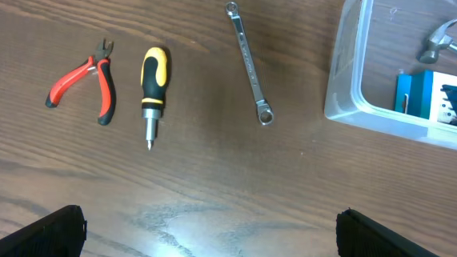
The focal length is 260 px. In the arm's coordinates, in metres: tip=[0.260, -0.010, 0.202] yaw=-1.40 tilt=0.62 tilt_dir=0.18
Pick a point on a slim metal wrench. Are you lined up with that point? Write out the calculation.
Slim metal wrench: pixel (266, 114)
Going straight down, the gripper lands at: (211, 189)
Offset right in the picture: about 0.064 m
Offset up in the picture: about 0.089 m
Picture right, in the arm's axes = (cos(yaw), sin(yaw)) = (cos(-1.40), sin(-1.40)) = (0.170, -0.985)
Picture up, in the arm's axes = (-sin(yaw), cos(yaw)) = (0.985, 0.170)
Move = offset right * picture right + offset up * picture up = 0.064 * (0.170, -0.985) + 0.089 * (0.985, 0.170) = (0.099, -0.048) m
New position = tip + move = (0.260, -0.010) + (0.099, -0.048) = (0.359, -0.058) m
Length of the move = sqrt(0.099^2 + (-0.048)^2) = 0.110 m
Lined up (within 0.02 m)? 0.110 >= 0.02, so no
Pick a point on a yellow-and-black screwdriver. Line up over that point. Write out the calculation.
Yellow-and-black screwdriver: pixel (154, 78)
Going straight down, the gripper lands at: (211, 189)
Offset right in the picture: about -0.068 m
Offset up in the picture: about 0.125 m
Picture right, in the arm's axes = (cos(yaw), sin(yaw)) = (cos(-1.40), sin(-1.40)) = (0.170, -0.985)
Picture up, in the arm's axes = (-sin(yaw), cos(yaw)) = (0.985, 0.170)
Move = offset right * picture right + offset up * picture up = -0.068 * (0.170, -0.985) + 0.125 * (0.985, 0.170) = (0.112, 0.088) m
New position = tip + move = (0.260, -0.010) + (0.112, 0.088) = (0.372, 0.078) m
Length of the move = sqrt(0.112^2 + 0.088^2) = 0.142 m
Lined up before the move (within 0.02 m)? 0.142 >= 0.02, so no
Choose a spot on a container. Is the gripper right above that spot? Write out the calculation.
Container: pixel (391, 14)
Going straight down, the gripper lands at: (211, 189)
Offset right in the picture: about 0.229 m
Offset up in the picture: about 0.222 m
Picture right, in the arm's axes = (cos(yaw), sin(yaw)) = (cos(-1.40), sin(-1.40)) = (0.170, -0.985)
Picture up, in the arm's axes = (-sin(yaw), cos(yaw)) = (0.985, 0.170)
Move = offset right * picture right + offset up * picture up = 0.229 * (0.170, -0.985) + 0.222 * (0.985, 0.170) = (0.258, -0.188) m
New position = tip + move = (0.260, -0.010) + (0.258, -0.188) = (0.518, -0.198) m
Length of the move = sqrt(0.258^2 + (-0.188)^2) = 0.319 m
Lined up (within 0.02 m)? 0.319 >= 0.02, so no
